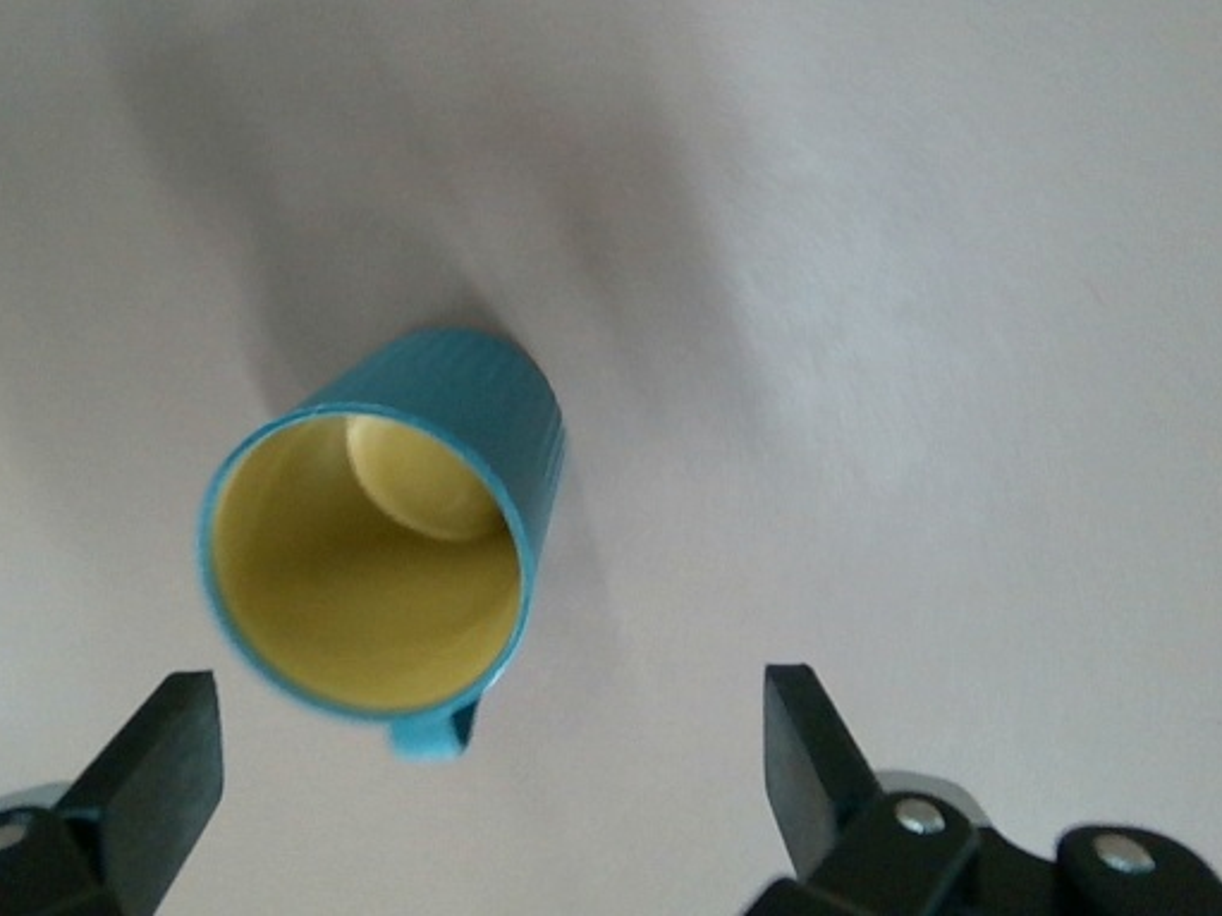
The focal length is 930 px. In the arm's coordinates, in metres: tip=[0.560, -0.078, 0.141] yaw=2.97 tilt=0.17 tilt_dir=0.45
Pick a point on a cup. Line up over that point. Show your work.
Cup: pixel (374, 527)
Going straight down, the gripper lands at: (540, 542)
Gap right in the image: about -0.063 m
Gap up in the image: about -0.025 m
Image right, in the arm's axes = (cos(yaw), sin(yaw)) = (cos(2.97), sin(2.97)) = (-0.985, 0.171)
Image up, in the arm's axes = (-sin(yaw), cos(yaw)) = (-0.171, -0.985)
Move = gap right * image right + gap up * image up = -0.063 * (-0.985, 0.171) + (-0.025) * (-0.171, -0.985) = (0.066, 0.014) m
Goal = tip + move = (0.560, -0.078) + (0.066, 0.014) = (0.626, -0.064) m
Distance to move = sqrt(0.066^2 + 0.014^2) = 0.067 m
Lined up to begin with (within 0.02 m)? 0.067 >= 0.02, so no
